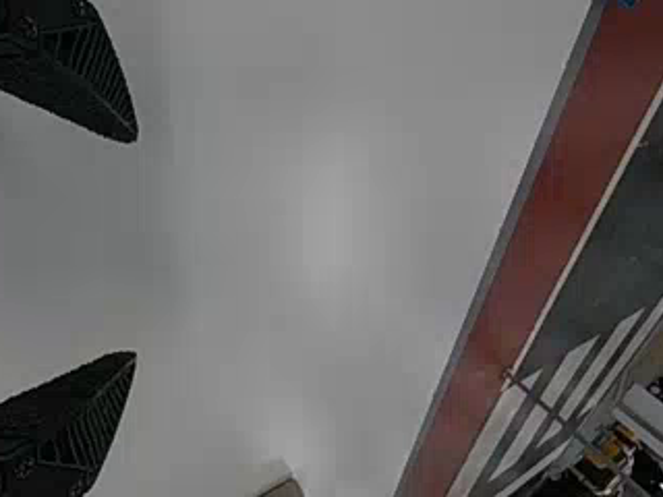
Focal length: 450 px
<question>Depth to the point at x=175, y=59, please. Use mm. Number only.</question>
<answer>217</answer>
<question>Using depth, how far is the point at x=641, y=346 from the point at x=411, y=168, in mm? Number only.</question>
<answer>6193</answer>
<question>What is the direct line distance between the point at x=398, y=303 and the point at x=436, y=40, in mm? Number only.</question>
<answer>248</answer>
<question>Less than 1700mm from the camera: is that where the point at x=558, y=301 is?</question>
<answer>No.</answer>
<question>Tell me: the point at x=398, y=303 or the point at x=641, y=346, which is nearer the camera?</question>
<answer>point at x=398, y=303</answer>
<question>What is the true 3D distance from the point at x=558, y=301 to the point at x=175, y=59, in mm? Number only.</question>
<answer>3287</answer>
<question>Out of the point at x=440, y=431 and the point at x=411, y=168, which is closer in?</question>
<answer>point at x=411, y=168</answer>
